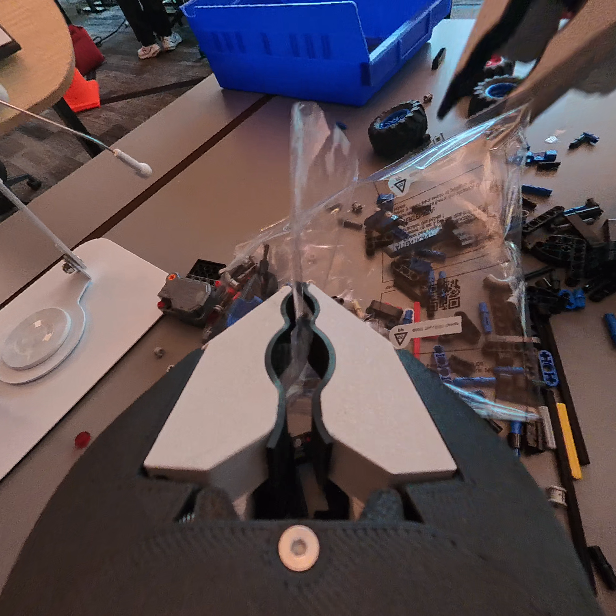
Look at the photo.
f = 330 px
From the lens, pixel (186, 501) is about 57 millimeters away.
The vector from pixel (488, 131) to pixel (254, 125) has a length of 352 millimeters.
Pixel (471, 530) is at a depth of 54 millimeters.
The distance from the camera to pixel (420, 442) is 68 millimeters.
A straight line from pixel (566, 158) to pixel (124, 53) would be 4336 millimeters long.
The direct distance between pixel (471, 530) and pixel (186, 501) works out to 49 millimeters.
